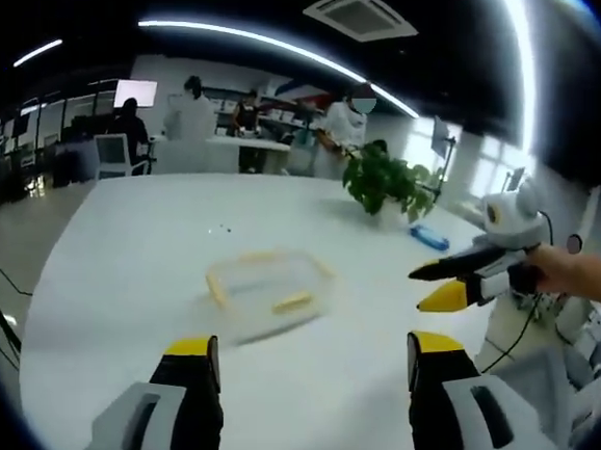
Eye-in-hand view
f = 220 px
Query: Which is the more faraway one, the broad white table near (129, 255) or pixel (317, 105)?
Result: pixel (317, 105)
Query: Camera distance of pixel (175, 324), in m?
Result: 0.26 m
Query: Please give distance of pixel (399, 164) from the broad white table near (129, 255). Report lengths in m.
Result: 0.87 m
